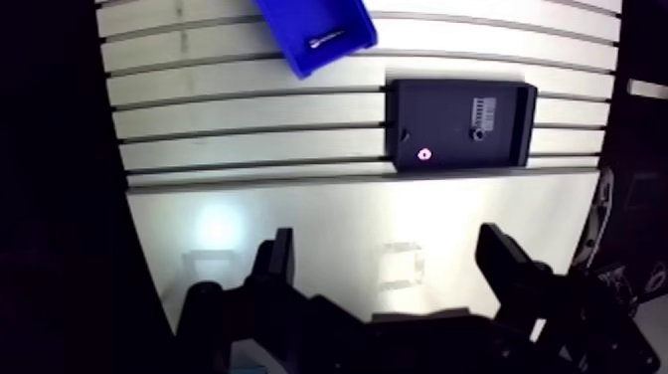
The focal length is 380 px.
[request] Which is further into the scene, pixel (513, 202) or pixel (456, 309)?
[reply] Pixel (456, 309).
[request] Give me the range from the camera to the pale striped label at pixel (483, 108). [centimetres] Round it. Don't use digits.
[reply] Fifty centimetres.
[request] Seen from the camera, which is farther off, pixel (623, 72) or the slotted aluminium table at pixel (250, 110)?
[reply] Pixel (623, 72).
